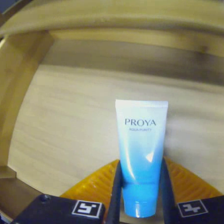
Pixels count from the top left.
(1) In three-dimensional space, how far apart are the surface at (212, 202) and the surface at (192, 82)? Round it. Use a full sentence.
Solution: The surface at (212, 202) and the surface at (192, 82) are 19 centimetres apart.
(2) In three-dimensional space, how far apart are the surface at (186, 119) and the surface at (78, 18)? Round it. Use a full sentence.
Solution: The surface at (186, 119) and the surface at (78, 18) are 19 centimetres apart.
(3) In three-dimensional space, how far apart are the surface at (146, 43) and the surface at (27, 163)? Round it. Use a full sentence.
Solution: The surface at (146, 43) and the surface at (27, 163) are 31 centimetres apart.
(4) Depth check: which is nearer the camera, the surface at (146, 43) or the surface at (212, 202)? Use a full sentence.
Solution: The nearer to the camera, of the surface at (146, 43) and the surface at (212, 202), is the surface at (212, 202).
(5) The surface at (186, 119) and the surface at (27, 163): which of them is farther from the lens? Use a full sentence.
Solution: For the surface at (186, 119) versus the surface at (27, 163), the deeper object is the surface at (27, 163).
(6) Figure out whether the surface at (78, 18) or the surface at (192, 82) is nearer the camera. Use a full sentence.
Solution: Between the surface at (192, 82) and the surface at (78, 18), the lens is nearest to the surface at (78, 18).
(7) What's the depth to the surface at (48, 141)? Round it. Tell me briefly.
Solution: The surface at (48, 141) sits 23 centimetres from the camera.
